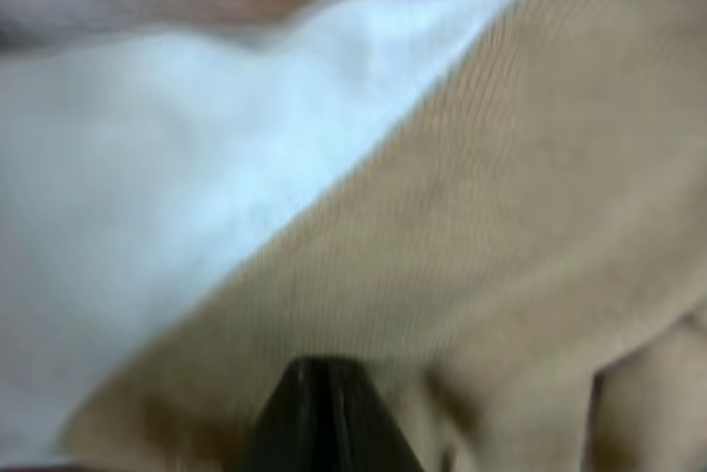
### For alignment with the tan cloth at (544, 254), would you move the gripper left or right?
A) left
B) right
B

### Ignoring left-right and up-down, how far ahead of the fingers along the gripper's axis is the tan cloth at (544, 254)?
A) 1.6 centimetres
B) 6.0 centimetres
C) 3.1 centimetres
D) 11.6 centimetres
A

